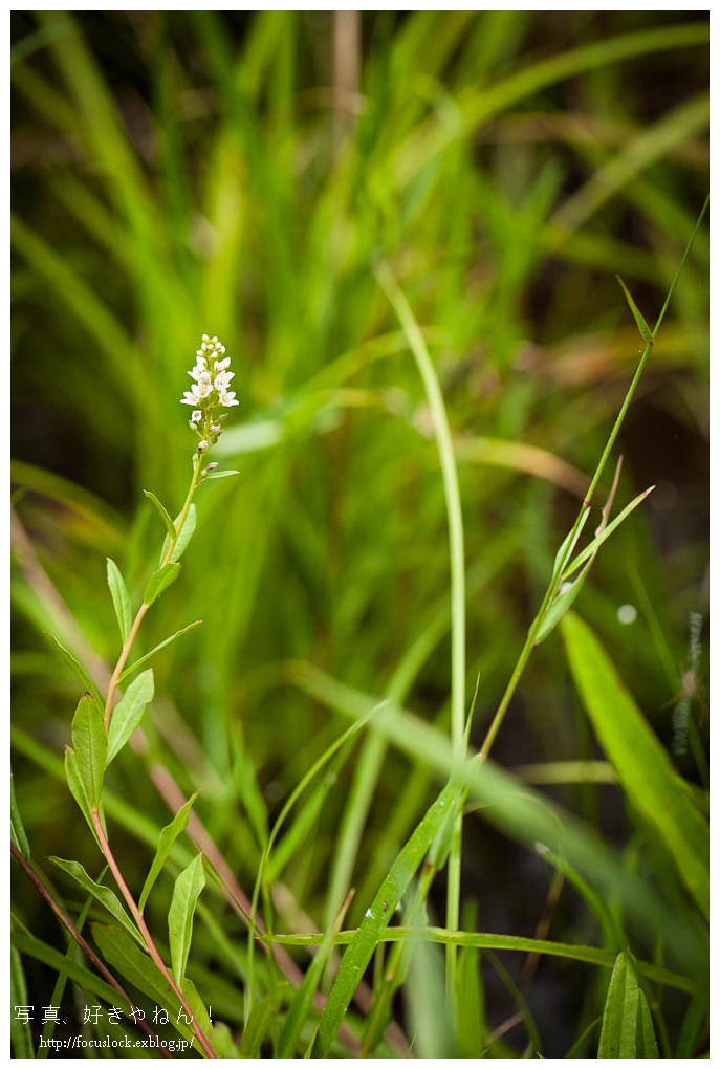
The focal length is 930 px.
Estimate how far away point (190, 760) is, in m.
0.435
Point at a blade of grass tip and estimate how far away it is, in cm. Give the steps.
Position in the image: (455, 554)
Edges: (380, 261), (450, 987)
Size in the image = sqrt((450 - 380)^2 + (987 - 261)^2) = 729 px
True size ≈ 24.0 cm
Distance = focal length * true size / size in the image = 930 * 24.0 / 729 = 30.6 cm
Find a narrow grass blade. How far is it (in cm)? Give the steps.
Position in the image: (500, 945)
Edges: (269, 936), (693, 983)
Size in the image = sqrt((693 - 269)^2 + (983 - 936)^2) = 427 px
True size ≈ 12.0 cm
Distance = focal length * true size / size in the image = 930 * 12.0 / 427 = 26.1 cm
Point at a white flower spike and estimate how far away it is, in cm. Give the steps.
Position in the image: (210, 390)
Edges: (203, 451), (214, 334)
Size in the image = sqrt((214 - 203)^2 + (451 - 334)^2) = 118 px
True size ≈ 3.1 cm
Distance = focal length * true size / size in the image = 930 * 3.1 / 118 = 24.4 cm
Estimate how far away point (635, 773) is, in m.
0.313
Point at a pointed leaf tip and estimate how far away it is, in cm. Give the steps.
Position in the image: (637, 314)
Edges: (616, 275), (652, 344)
Size in the image = sqrt((652 - 616)^2 + (344 - 275)^2) = 78 px
True size ≈ 2.1 cm
Distance = focal length * true size / size in the image = 930 * 2.1 / 78 = 25.0 cm
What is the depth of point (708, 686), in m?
0.328
